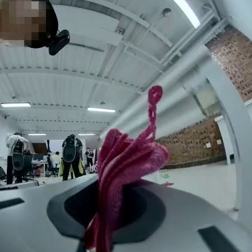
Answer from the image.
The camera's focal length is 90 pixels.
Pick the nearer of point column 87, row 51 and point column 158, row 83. Point column 87, row 51
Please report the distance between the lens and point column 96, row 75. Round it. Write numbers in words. Two hundred thirty-nine centimetres
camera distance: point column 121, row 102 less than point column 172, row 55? No
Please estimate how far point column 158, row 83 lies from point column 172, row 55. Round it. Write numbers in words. Ninety-three centimetres
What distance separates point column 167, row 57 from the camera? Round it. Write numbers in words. Two hundred six centimetres
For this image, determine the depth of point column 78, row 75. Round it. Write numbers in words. Two hundred six centimetres
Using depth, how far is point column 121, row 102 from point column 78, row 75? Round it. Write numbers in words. Two hundred twenty centimetres
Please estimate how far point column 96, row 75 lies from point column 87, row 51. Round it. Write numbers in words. Seventy-six centimetres
